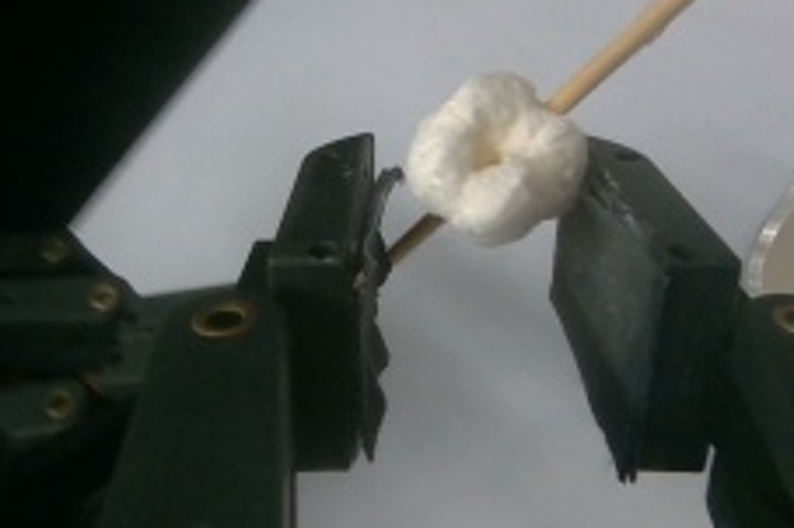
The white marshmallow appears at a camera distance of 3 inches.
